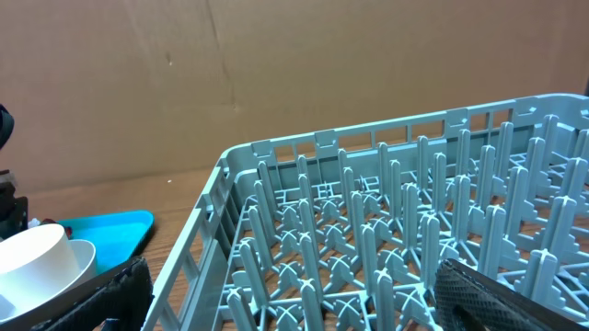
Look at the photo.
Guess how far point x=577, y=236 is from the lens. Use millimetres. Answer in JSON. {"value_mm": 307}
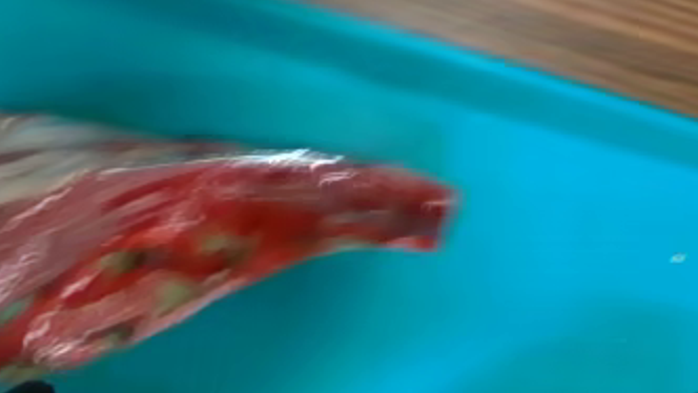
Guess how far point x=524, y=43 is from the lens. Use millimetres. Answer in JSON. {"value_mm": 204}
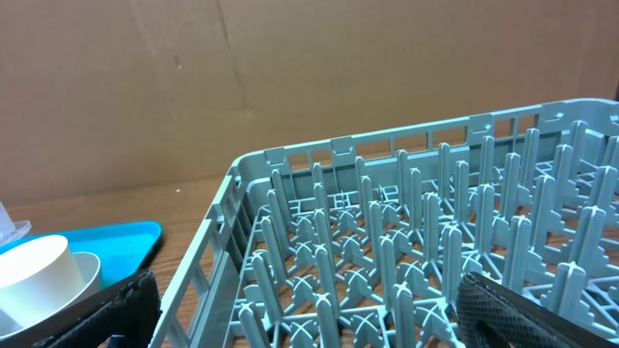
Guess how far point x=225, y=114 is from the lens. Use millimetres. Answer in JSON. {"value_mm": 605}
